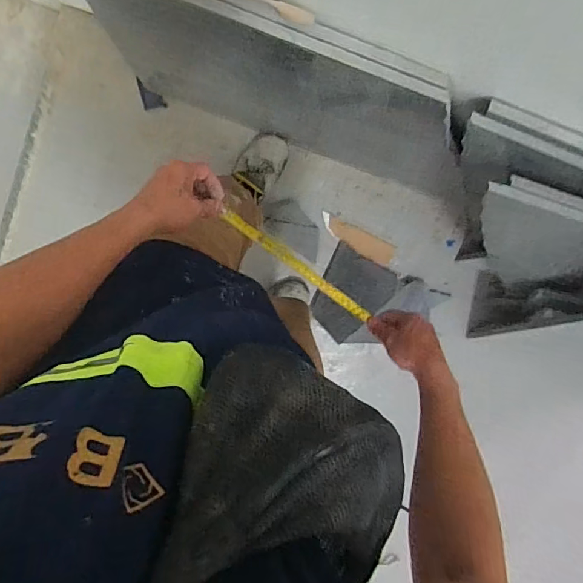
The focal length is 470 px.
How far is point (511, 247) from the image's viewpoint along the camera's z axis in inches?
41.98

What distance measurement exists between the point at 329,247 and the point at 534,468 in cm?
100.6

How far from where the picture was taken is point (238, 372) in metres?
0.315

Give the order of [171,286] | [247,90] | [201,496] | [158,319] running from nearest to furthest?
[201,496], [158,319], [171,286], [247,90]

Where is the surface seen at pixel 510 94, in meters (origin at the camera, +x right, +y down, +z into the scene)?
(0.332, -0.299, 0.708)

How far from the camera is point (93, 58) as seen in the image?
118.2 centimetres

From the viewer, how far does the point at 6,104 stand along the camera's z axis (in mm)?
1408

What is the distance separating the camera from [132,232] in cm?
48.7

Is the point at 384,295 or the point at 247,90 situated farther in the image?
the point at 384,295

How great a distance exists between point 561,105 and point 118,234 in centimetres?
63.7

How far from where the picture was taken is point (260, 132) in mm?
1247

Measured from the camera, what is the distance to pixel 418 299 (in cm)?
130.4

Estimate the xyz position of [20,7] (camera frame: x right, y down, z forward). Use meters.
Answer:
(-0.777, -0.815, 1.299)

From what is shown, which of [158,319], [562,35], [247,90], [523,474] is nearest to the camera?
[158,319]

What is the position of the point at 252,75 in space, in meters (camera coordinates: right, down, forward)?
(-0.099, -0.550, 1.171)

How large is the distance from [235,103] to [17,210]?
66.8 cm

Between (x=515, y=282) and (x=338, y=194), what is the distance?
1.643ft

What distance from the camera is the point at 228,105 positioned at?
47.95 inches

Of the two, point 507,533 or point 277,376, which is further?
point 507,533

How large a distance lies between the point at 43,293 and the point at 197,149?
0.958m

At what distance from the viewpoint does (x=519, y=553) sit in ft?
5.420

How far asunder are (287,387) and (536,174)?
0.738m

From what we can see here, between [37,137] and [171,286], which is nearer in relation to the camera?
[171,286]
